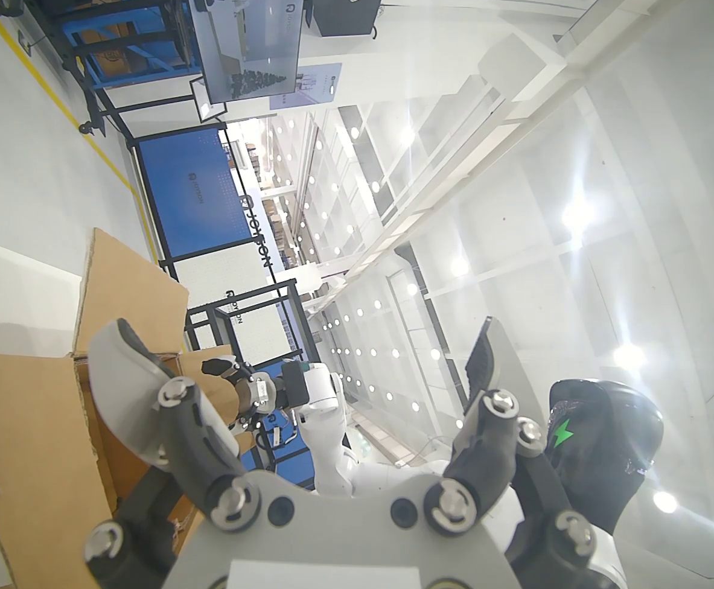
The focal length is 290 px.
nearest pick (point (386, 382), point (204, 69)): point (204, 69)
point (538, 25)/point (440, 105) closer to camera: point (538, 25)
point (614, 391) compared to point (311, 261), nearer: point (614, 391)
